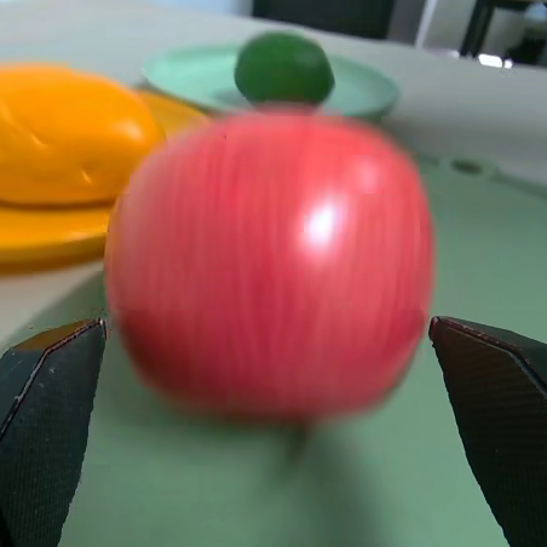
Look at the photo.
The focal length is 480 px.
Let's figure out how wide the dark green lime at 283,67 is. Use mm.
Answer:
44 millimeters
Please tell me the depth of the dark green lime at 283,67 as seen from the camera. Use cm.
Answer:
29.7 centimeters
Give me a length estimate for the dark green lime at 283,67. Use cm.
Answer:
6.2 centimeters
